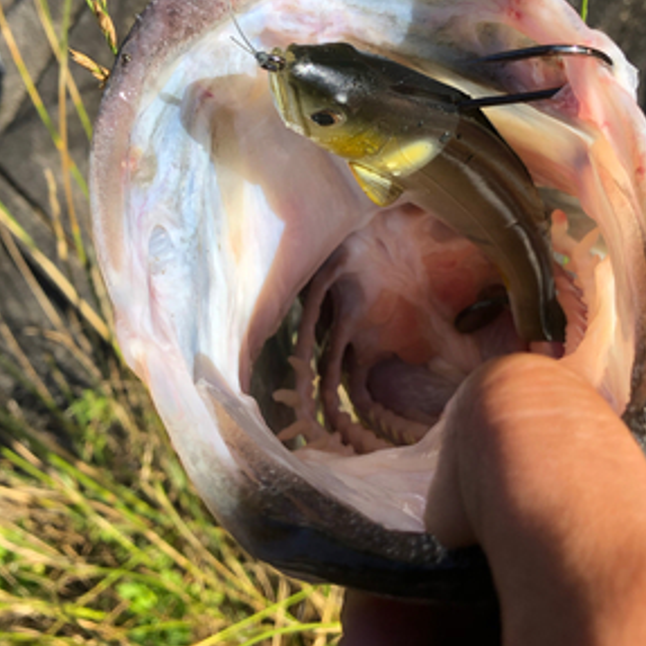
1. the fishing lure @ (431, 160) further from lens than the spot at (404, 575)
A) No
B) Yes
B) Yes
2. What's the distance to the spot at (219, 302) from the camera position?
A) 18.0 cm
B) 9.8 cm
A) 18.0 cm
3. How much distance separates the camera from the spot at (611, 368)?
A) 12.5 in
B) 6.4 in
B) 6.4 in
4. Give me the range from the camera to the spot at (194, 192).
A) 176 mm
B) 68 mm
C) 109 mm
A) 176 mm
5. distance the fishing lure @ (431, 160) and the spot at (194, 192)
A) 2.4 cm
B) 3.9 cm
B) 3.9 cm
